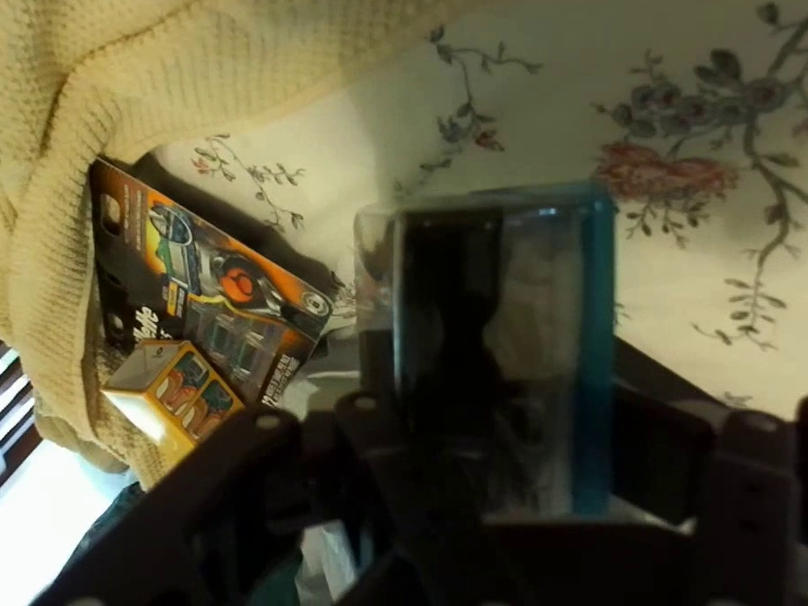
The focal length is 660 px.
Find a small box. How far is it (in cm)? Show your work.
Position in the image: (168, 392)
Edge pixels: (134, 423), (206, 362)
Size in pixels = √((206 − 134)² + (423 − 362)²) = 94 px
Actual size ≈ 5.9 cm
Distance from the camera = focal length × actual size ÷ size in pixels = 660 × 5.9 ÷ 94 = 41.4 cm
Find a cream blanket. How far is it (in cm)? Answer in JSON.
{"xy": [25, 65], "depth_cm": 21.2}
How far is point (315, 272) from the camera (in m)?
0.319
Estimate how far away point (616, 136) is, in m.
0.193
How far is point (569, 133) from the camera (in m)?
0.199
